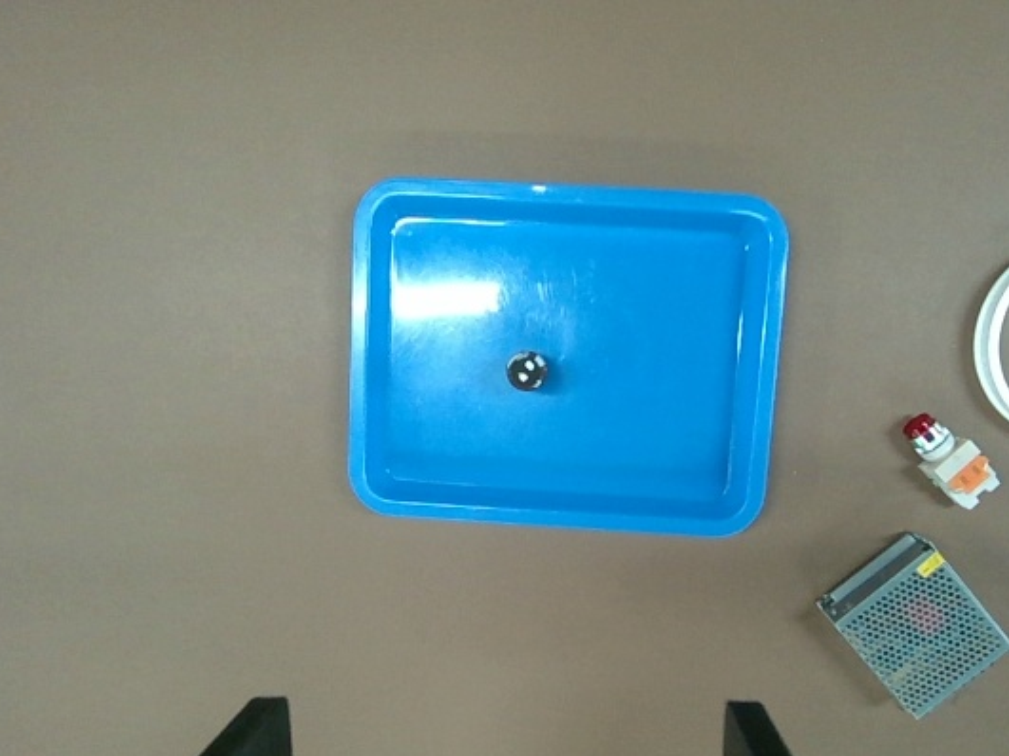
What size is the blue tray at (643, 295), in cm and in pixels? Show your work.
Actual size ≈ 33.4 cm
Edge pixels: (352, 344), (777, 368)
Size in the image = √((777 − 352)² + (368 − 344)²) = 426 px
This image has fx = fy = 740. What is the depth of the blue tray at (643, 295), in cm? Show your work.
Depth = focal length × actual size ÷ size in the image = 740 × 33.4 ÷ 426 = 58.0 cm
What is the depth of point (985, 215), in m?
0.578
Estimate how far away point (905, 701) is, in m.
0.604
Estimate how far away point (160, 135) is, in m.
0.588
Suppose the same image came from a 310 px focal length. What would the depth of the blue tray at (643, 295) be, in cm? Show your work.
Depth = focal length × actual size ÷ size in the image = 310 × 33.4 ÷ 426 = 24.3 cm
